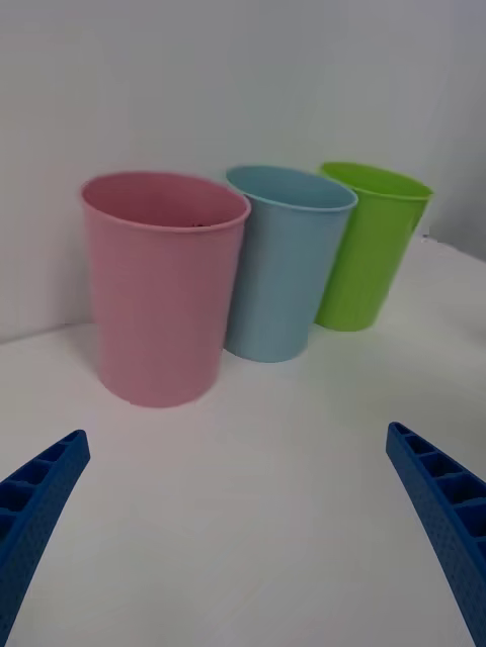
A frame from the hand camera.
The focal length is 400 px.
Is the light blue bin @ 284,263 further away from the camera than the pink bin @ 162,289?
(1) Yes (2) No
(1) Yes
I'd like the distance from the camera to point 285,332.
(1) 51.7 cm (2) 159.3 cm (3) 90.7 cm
(1) 51.7 cm
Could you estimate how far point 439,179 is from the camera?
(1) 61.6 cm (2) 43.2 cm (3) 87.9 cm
(3) 87.9 cm
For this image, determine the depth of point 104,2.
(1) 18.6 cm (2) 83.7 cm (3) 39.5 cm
(3) 39.5 cm
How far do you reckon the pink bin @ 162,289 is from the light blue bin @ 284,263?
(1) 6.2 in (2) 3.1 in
(1) 6.2 in
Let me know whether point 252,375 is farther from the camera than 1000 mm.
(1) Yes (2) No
(2) No
